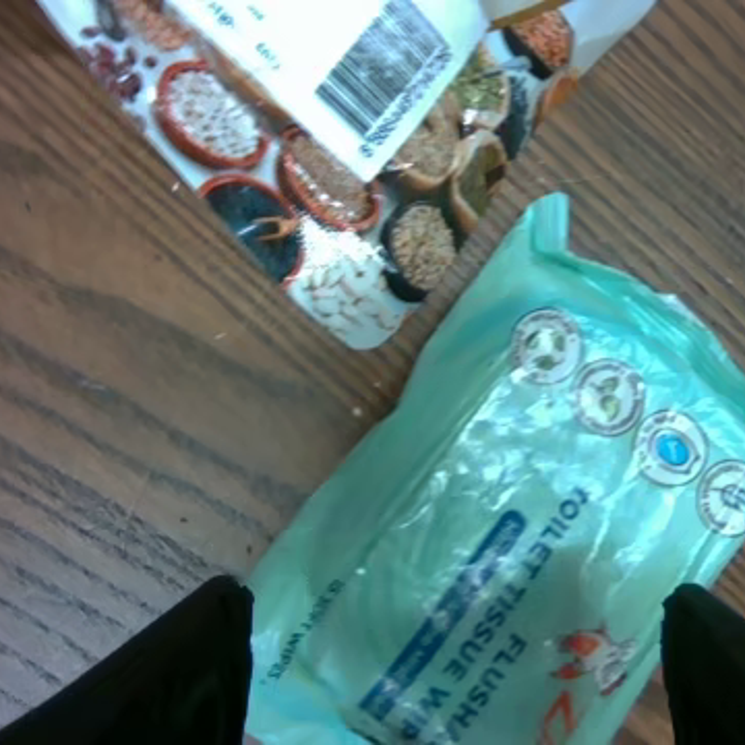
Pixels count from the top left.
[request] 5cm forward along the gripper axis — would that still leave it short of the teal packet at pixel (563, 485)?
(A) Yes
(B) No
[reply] B
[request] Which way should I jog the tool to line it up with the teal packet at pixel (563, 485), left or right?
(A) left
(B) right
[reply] B
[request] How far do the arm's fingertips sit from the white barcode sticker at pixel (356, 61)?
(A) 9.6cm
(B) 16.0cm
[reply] A
